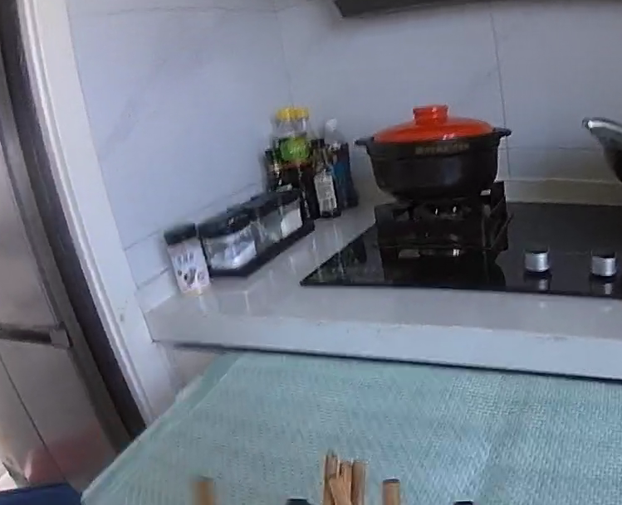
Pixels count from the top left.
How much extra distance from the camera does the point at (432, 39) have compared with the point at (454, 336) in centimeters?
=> 44.3
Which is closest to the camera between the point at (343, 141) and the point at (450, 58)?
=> point at (450, 58)
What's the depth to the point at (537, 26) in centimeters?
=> 86.8
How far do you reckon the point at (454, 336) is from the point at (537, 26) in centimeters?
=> 70.0
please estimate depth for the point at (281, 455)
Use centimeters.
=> 48.0
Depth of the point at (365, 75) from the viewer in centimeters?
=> 107.8
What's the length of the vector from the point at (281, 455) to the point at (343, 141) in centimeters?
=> 79.7
